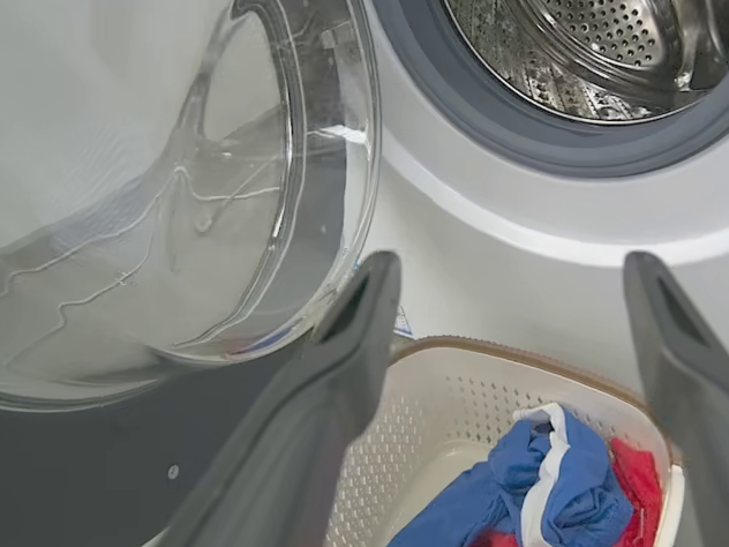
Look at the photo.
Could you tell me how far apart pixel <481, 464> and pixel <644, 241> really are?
284mm
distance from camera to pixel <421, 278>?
661mm
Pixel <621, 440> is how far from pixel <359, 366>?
491mm
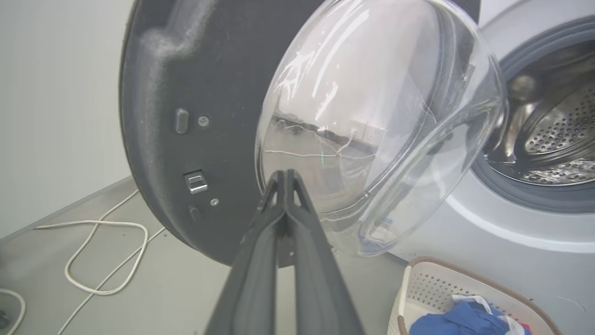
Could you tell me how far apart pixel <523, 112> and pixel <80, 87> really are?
1018mm
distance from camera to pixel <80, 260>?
621mm
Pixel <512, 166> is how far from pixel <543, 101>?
134mm
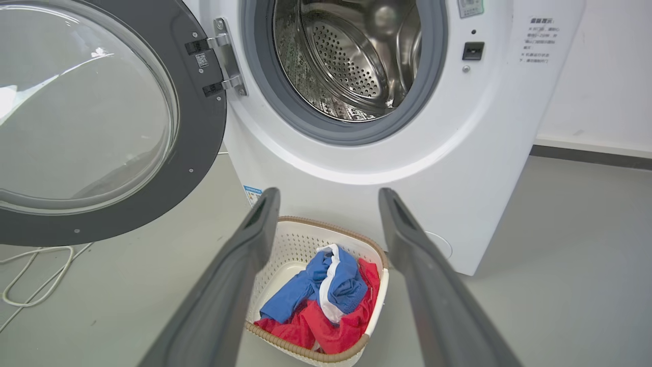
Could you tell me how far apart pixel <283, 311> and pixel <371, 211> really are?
269mm
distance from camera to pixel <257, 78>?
489mm
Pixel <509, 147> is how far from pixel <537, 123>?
45mm
